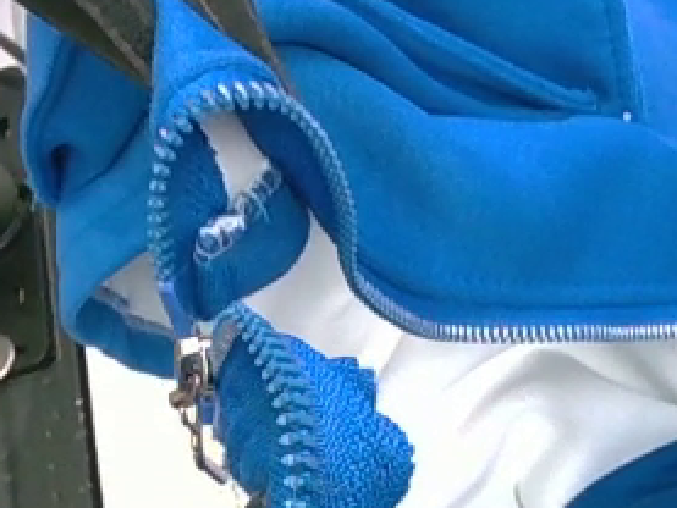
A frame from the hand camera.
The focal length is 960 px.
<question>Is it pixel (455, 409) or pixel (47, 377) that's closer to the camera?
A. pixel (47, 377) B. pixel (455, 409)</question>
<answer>B.</answer>
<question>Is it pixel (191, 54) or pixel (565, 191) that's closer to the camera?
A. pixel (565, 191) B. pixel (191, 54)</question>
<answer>B.</answer>
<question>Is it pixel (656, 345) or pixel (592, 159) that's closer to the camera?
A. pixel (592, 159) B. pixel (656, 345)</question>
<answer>A.</answer>
